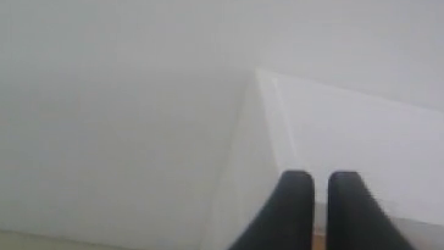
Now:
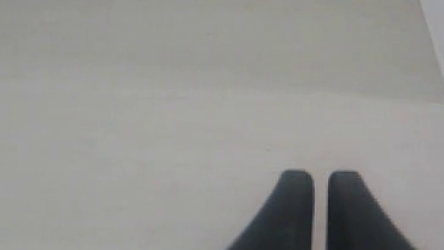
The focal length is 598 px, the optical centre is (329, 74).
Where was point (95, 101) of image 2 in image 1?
out of view
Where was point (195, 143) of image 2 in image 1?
out of view
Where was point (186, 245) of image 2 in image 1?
out of view
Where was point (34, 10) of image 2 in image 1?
out of view
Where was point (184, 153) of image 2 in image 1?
out of view
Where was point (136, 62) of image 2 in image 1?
out of view
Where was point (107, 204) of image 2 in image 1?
out of view
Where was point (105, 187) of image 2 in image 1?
out of view
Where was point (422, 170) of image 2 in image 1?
out of view
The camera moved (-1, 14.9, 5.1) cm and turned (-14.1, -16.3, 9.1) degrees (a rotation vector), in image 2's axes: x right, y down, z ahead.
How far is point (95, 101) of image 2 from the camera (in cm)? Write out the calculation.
Same point in image 1: out of view, so can't triangulate
Depth ≈ 47.6 cm
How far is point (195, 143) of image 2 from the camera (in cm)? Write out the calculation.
Same point in image 1: out of view, so can't triangulate
Depth ≈ 43.2 cm
